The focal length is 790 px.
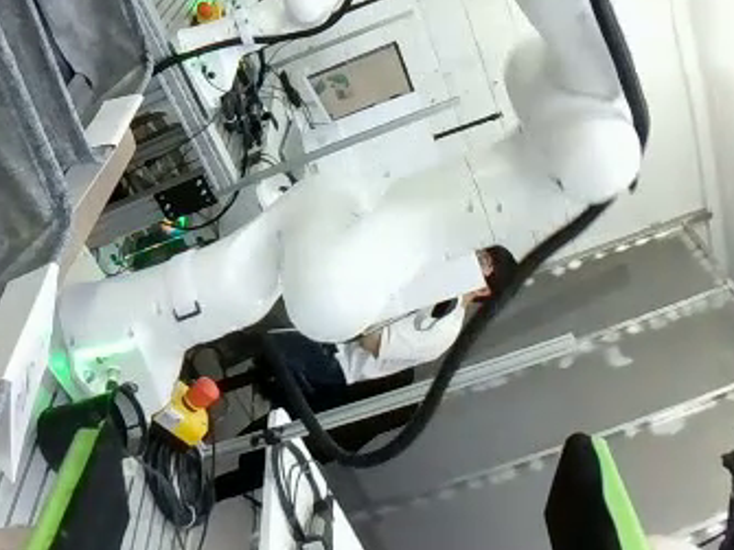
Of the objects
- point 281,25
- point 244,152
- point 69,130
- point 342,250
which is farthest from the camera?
point 244,152

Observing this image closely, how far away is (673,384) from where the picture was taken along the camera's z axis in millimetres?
3776

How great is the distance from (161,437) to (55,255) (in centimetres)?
58.0

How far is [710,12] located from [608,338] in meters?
1.751

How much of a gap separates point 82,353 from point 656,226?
13.129 ft

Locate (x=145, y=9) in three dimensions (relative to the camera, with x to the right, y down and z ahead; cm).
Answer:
(-52.6, -64.3, 179.3)

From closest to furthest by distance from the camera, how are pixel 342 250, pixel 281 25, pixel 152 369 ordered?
pixel 342 250
pixel 152 369
pixel 281 25

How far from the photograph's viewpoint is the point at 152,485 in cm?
104.7

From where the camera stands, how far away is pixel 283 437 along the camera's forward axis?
1.331 m

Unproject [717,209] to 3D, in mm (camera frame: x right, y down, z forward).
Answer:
(1958, -354, 4131)

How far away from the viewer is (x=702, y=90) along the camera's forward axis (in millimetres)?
3758

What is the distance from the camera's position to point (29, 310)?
1.659 feet

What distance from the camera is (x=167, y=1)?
198.3 cm

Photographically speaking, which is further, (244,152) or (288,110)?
(288,110)

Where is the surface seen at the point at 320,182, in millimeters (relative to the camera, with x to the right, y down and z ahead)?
(-52, -106, 913)

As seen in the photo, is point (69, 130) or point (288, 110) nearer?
point (69, 130)

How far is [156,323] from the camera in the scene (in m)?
0.925

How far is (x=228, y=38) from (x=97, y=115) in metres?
1.211

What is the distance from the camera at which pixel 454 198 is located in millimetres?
820

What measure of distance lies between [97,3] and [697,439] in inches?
136.11

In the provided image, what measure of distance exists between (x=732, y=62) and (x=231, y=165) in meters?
2.430

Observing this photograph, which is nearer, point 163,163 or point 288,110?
point 163,163

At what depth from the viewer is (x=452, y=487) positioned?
3623 millimetres
